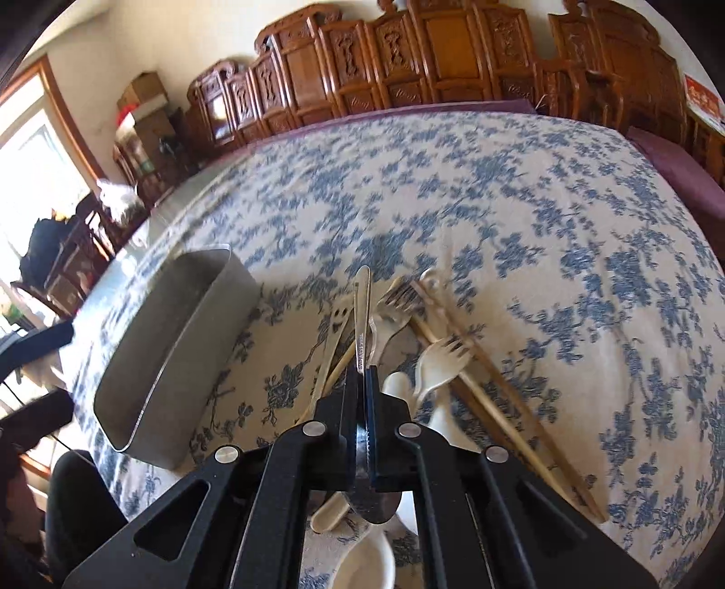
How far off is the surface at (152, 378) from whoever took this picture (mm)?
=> 242 millimetres
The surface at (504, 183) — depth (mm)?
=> 264 millimetres
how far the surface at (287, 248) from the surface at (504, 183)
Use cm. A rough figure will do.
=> 26 centimetres
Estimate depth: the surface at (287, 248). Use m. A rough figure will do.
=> 0.30 metres
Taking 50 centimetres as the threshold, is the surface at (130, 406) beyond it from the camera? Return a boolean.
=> false
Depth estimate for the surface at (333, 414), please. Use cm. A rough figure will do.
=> 9 centimetres
